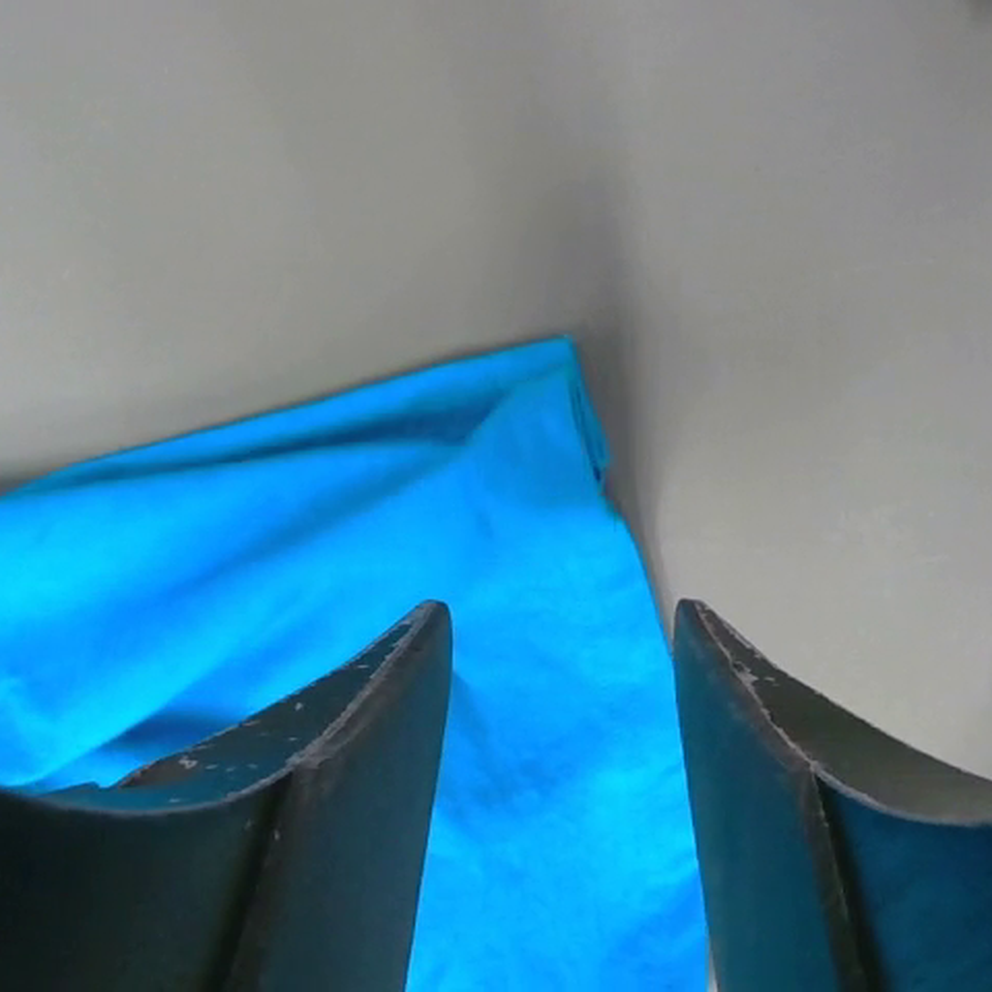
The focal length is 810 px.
> What about the blue cloth at <118, 608>, within 100 mm of the jaw tips? Return JSON.
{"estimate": false}
